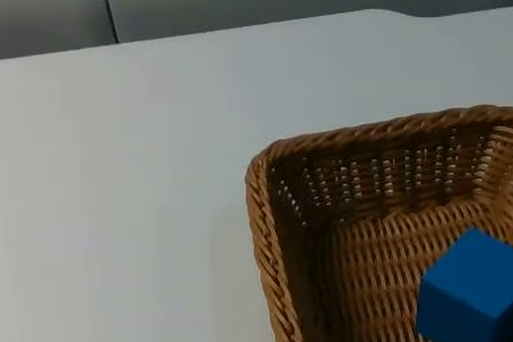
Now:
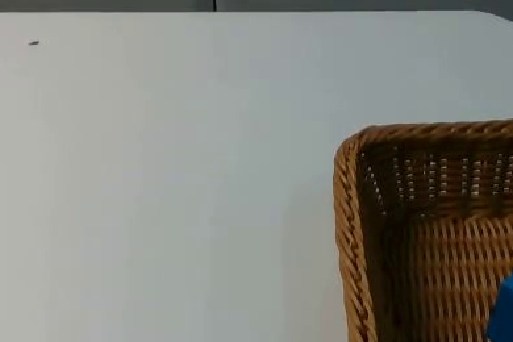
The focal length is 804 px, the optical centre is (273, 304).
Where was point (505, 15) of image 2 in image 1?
[402, 9]
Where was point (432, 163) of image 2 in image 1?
[342, 168]
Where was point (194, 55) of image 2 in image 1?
[98, 91]
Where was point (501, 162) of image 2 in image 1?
[409, 158]
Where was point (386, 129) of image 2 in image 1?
[291, 142]
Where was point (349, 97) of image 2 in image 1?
[257, 112]
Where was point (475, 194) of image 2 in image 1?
[389, 192]
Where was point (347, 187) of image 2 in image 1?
[261, 204]
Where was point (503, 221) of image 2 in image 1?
[420, 215]
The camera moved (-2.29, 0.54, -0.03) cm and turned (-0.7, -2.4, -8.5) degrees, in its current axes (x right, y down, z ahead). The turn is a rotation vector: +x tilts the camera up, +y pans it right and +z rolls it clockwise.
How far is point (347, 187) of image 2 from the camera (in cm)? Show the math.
In image 1: (261, 204)
Lens distortion: small
Corrected for the turn = (261, 204) rotated by (0.7, 2.4, 8.5) degrees = (310, 196)
Disparity in x = 310 − 347 = -37 px
Pixels from centre = 310 − 273 = 37 px
Depth = (focal length × move right − pixels from centre × move ahead) ÷ disparity = (804 × (-2.29) − 37 × (-0.03)) ÷ (-37) = (-1841.16 − (-1.11)) ÷ (-37) = -1840.05 ÷ (-37) = 49.7 cm
